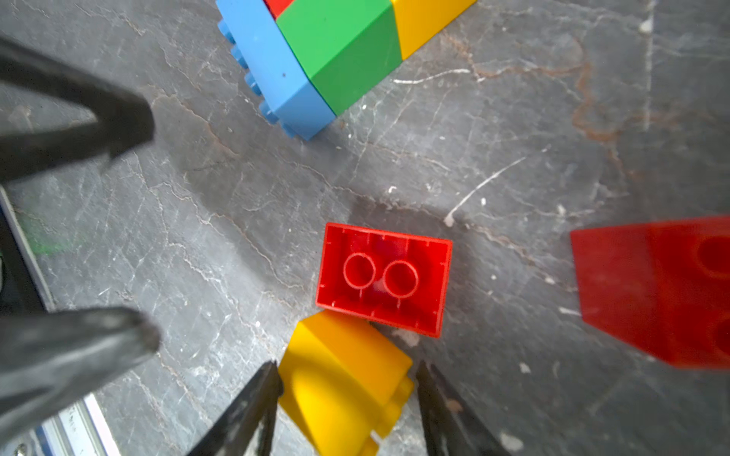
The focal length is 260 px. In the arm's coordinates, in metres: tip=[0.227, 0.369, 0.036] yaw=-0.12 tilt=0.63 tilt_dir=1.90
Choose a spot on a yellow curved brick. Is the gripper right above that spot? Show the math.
Yellow curved brick: at (339, 348)
Spot straight below the gripper: (353, 374)
Gap right in the picture: about -0.004 m
Gap up in the picture: about 0.010 m
Picture right, in the arm's axes = (cos(yaw), sin(yaw)) = (cos(-0.12), sin(-0.12)) = (0.993, -0.120)
Picture up, in the arm's axes = (-sin(yaw), cos(yaw)) = (0.120, 0.993)
Move = gap right * picture right + gap up * picture up = -0.004 * (0.993, -0.120) + 0.010 * (0.120, 0.993) = (-0.003, 0.010) m
New position = tip + move = (0.227, 0.369) + (-0.003, 0.010) = (0.224, 0.379) m
Distance to move = sqrt((-0.003)^2 + 0.010^2) = 0.010 m
Lined up (within 0.02 m)? 0.010 < 0.02, so yes
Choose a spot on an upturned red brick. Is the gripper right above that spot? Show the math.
Upturned red brick: at (383, 276)
Spot straight below the gripper: (353, 374)
Gap right in the picture: about 0.011 m
Gap up in the picture: about 0.034 m
Picture right, in the arm's axes = (cos(yaw), sin(yaw)) = (cos(-0.12), sin(-0.12)) = (0.993, -0.120)
Picture up, in the arm's axes = (-sin(yaw), cos(yaw)) = (0.120, 0.993)
Move = gap right * picture right + gap up * picture up = 0.011 * (0.993, -0.120) + 0.034 * (0.120, 0.993) = (0.015, 0.032) m
New position = tip + move = (0.227, 0.369) + (0.015, 0.032) = (0.242, 0.401) m
Distance to move = sqrt(0.015^2 + 0.032^2) = 0.035 m
Lined up (within 0.02 m)? 0.035 >= 0.02, so no
